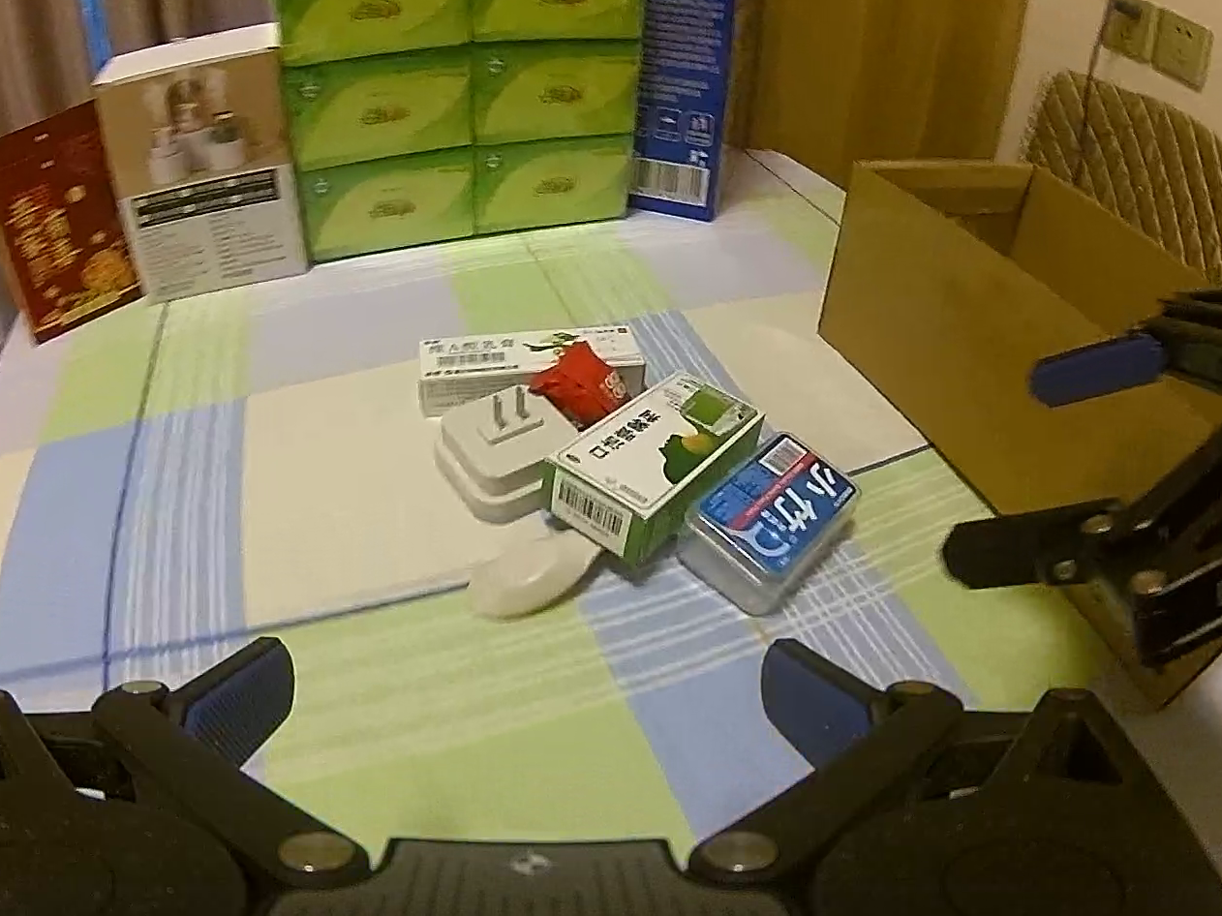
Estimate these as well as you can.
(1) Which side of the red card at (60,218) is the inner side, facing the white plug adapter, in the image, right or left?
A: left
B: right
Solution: B: right
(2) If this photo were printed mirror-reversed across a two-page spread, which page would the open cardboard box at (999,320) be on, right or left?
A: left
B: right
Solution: A: left
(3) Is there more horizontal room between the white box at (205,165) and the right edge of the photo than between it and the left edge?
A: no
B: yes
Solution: B: yes
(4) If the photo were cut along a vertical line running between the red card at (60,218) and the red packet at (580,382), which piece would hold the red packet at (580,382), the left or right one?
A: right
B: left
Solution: A: right
